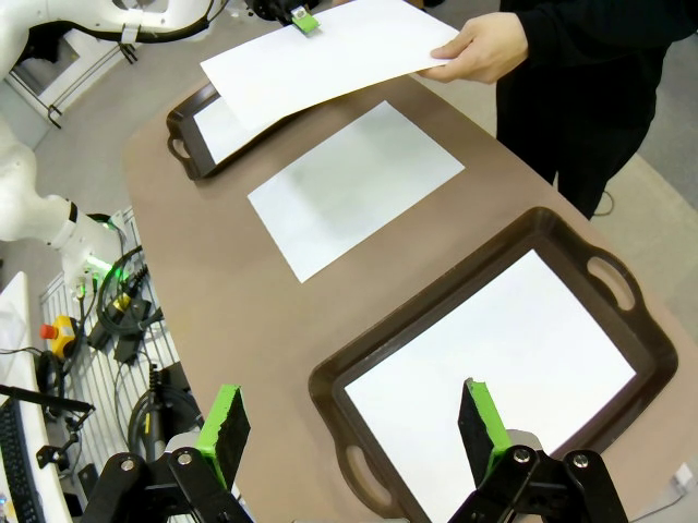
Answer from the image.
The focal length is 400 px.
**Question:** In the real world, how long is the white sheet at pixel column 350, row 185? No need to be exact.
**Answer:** close to 293 mm

